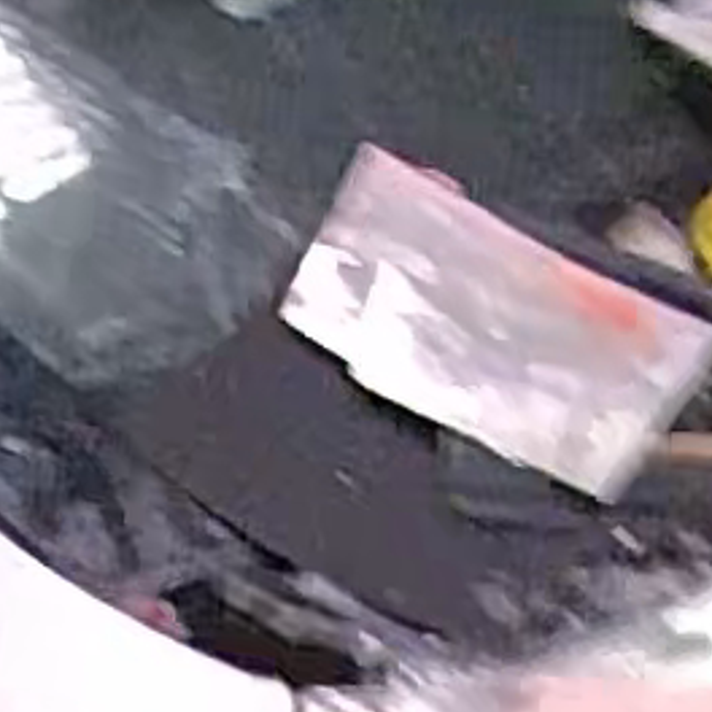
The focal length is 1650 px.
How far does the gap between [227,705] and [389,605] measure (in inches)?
3.71

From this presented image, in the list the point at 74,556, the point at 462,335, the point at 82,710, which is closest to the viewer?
the point at 82,710

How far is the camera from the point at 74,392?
0.670m

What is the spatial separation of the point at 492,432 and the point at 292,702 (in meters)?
0.170

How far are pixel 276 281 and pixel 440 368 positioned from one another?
3.08 inches

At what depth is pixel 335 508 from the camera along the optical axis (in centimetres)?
66.5

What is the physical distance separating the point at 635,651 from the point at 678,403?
121 mm

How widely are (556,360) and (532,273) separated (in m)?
0.042

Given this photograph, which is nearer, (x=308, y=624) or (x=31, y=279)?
(x=308, y=624)

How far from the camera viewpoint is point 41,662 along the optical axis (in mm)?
579

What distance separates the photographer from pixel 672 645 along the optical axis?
62.0 centimetres

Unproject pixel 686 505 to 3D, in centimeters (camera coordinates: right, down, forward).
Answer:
(13.8, 6.2, 68.1)

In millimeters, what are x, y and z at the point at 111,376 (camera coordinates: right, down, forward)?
(-98, 8, 675)

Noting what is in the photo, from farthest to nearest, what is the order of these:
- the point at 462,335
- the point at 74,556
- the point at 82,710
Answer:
the point at 462,335
the point at 74,556
the point at 82,710

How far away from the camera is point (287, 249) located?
2.343 feet

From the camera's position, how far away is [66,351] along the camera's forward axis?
2.211ft

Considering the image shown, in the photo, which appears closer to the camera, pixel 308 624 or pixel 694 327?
pixel 308 624

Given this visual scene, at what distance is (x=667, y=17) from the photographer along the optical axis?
830 mm

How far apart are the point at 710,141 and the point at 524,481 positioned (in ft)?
0.836

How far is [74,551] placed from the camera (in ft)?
2.078

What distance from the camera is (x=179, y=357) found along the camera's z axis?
0.680m

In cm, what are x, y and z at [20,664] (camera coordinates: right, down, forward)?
(-11.7, 10.8, 58.0)

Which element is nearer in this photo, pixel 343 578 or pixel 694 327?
pixel 343 578
